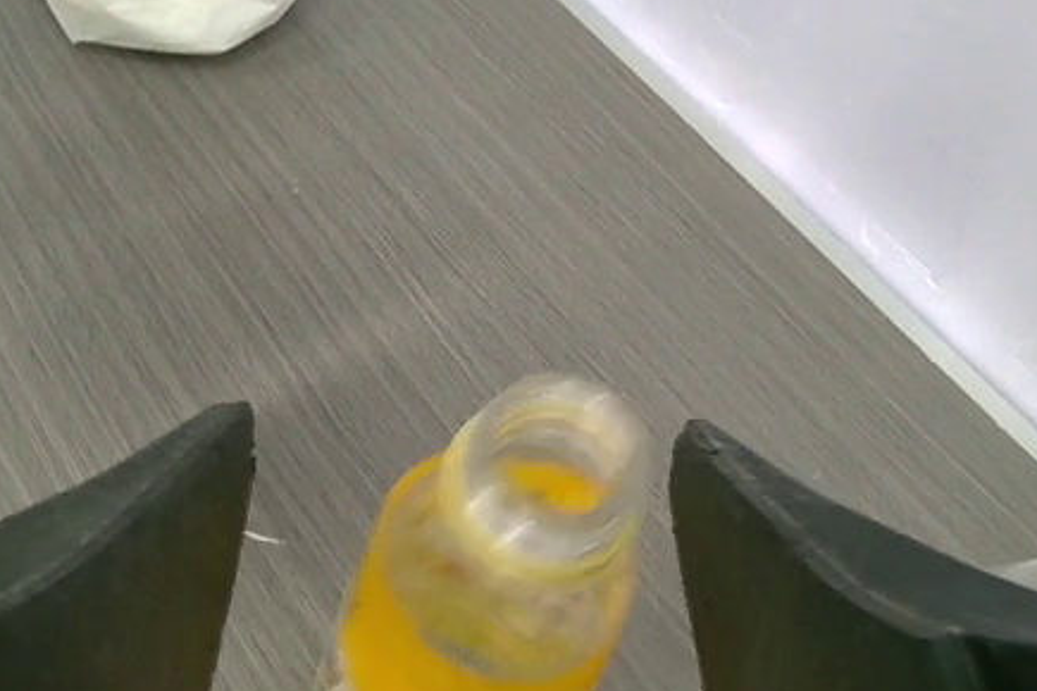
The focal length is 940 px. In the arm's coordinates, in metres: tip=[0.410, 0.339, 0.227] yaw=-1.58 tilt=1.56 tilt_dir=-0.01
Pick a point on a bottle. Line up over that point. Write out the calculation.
Bottle: pixel (494, 584)
Going straight down, the gripper lands at: (427, 511)
Gap right in the image ~ 0.012 m
Gap up in the image ~ -0.013 m
Image right, in the arm's axes = (cos(yaw), sin(yaw)) = (cos(-1.58), sin(-1.58)) = (-0.009, -1.000)
Image up, in the arm's axes = (-sin(yaw), cos(yaw)) = (1.000, -0.009)
Move = gap right * image right + gap up * image up = 0.012 * (-0.009, -1.000) + (-0.013) * (1.000, -0.009) = (-0.013, -0.012) m
New position = tip + move = (0.410, 0.339) + (-0.013, -0.012) = (0.397, 0.327) m
Length of the move = sqrt((-0.013)**2 + (-0.012)**2) = 0.018 m
Lined up before the move (within 0.02 m)? 0.018 < 0.02, so yes
